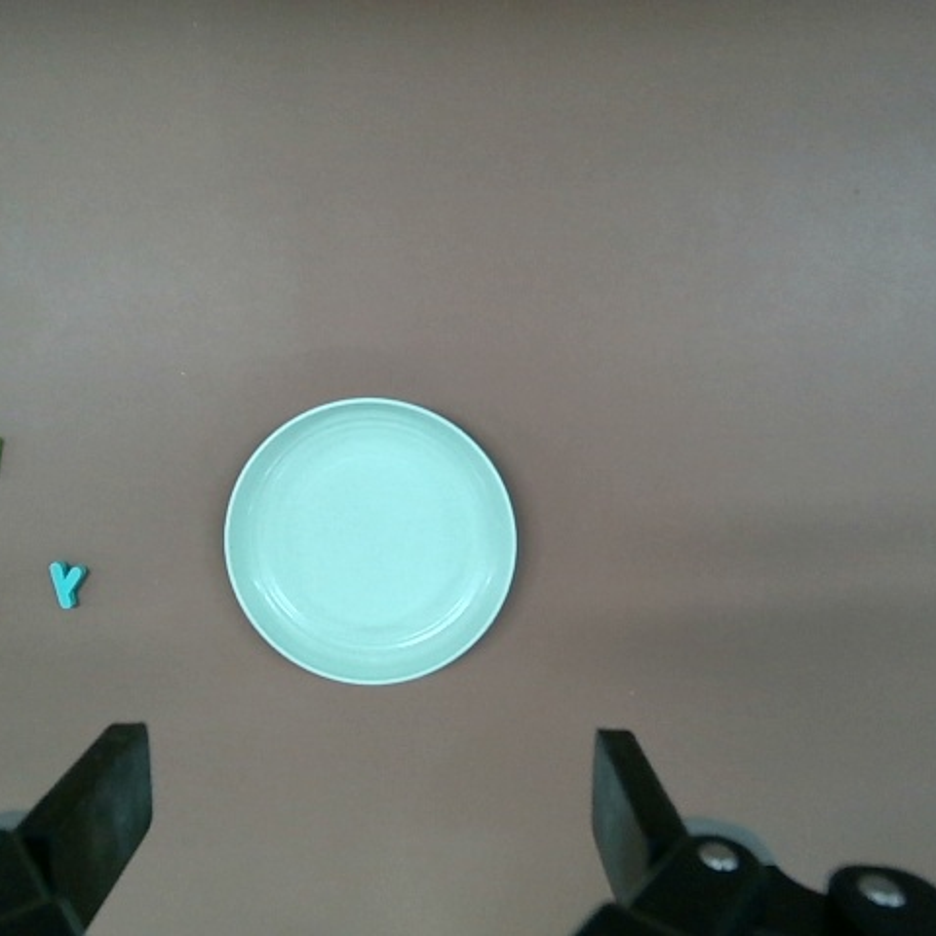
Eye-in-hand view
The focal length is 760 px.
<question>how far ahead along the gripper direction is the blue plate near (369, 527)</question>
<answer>It's 0.369 m.</answer>
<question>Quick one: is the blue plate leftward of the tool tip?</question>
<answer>Yes</answer>
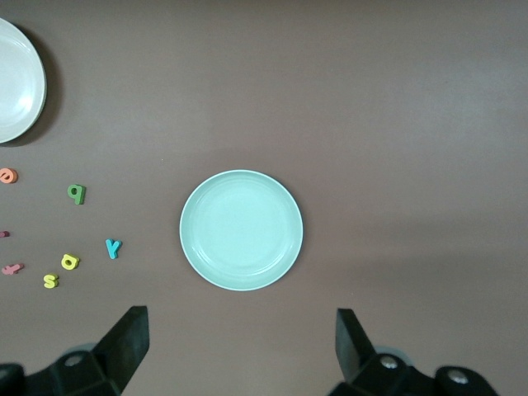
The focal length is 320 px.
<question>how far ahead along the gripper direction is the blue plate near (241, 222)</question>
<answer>It's 0.369 m.</answer>
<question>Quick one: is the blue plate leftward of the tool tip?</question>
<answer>Yes</answer>
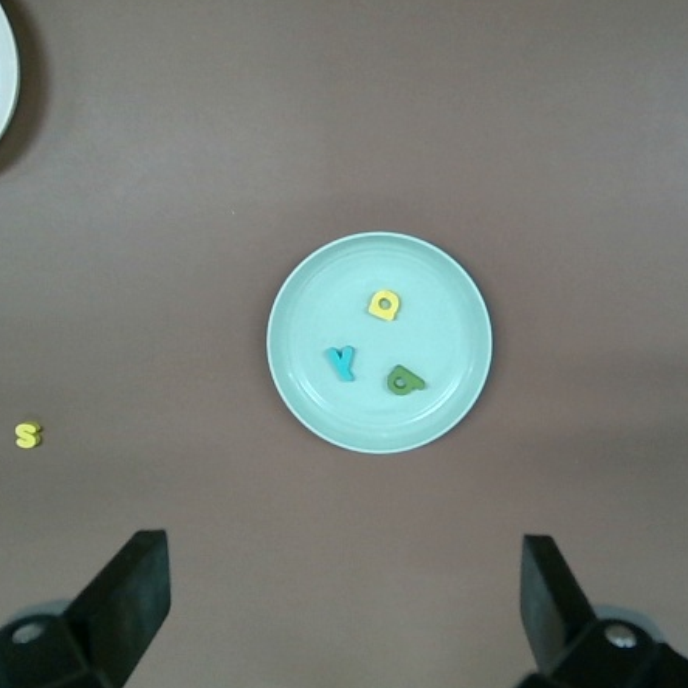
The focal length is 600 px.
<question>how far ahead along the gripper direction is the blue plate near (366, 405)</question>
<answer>It's 0.393 m.</answer>
